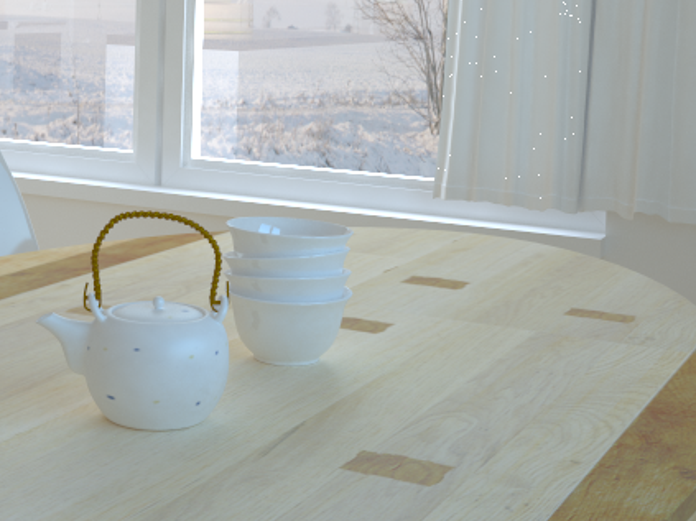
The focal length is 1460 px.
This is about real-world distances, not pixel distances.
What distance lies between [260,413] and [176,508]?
292 millimetres

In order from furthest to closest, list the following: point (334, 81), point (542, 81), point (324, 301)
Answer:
point (334, 81) > point (542, 81) > point (324, 301)

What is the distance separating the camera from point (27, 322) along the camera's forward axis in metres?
1.87

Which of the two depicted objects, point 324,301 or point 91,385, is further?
point 324,301

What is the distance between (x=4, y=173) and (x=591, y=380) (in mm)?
1450

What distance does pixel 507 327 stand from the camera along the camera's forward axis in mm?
1985

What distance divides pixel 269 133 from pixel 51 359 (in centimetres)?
263

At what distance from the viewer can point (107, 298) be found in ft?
6.69

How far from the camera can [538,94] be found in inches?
148

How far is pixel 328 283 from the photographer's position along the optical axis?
170 cm

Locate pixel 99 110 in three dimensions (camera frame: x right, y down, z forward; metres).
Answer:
(-0.78, -0.46, 4.51)

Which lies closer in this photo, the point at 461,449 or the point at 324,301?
the point at 461,449

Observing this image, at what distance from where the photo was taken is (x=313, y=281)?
1.69 metres

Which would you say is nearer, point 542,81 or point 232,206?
point 542,81

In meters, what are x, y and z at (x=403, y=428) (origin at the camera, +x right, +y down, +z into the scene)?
(0.05, 0.17, 1.53)

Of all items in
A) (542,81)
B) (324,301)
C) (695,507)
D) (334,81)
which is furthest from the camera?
(334,81)

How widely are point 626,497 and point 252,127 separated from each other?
3054 millimetres

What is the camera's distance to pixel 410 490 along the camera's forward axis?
1344 mm

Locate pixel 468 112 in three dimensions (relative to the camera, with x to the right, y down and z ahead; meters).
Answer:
(0.31, -0.39, 3.86)

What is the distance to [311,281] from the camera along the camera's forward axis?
1689mm

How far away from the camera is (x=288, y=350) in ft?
5.62

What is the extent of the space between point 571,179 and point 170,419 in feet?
7.96

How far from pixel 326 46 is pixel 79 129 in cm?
89
